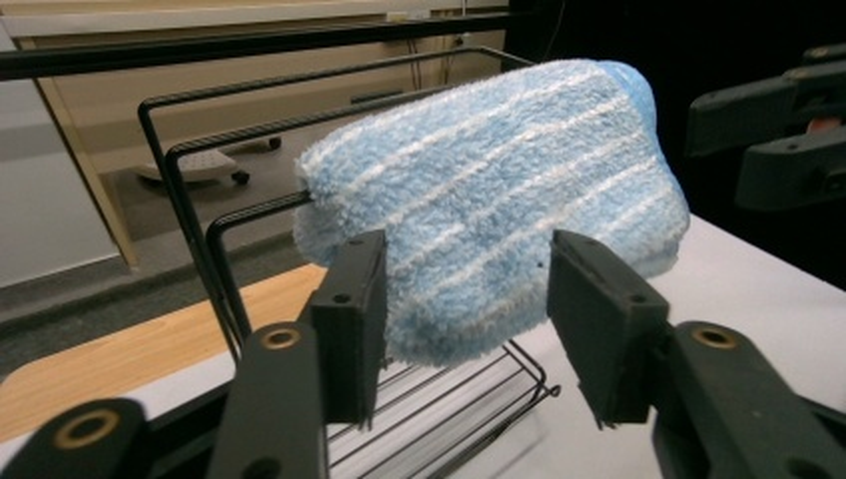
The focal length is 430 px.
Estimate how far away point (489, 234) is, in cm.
13.3
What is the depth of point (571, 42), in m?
1.402
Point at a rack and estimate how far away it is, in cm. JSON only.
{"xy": [447, 410], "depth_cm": 36.2}
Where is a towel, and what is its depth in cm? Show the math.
Location: (521, 156)
Endpoints: (448, 90), (526, 329)
Size in the image = sqrt((526 - 448)^2 + (329 - 90)^2) = 251 px
Physical size: about 8.3 cm
Distance from the camera = focal length * physical size / size in the image = 430 * 8.3 / 251 = 14.2 cm
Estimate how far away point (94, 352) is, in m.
0.407
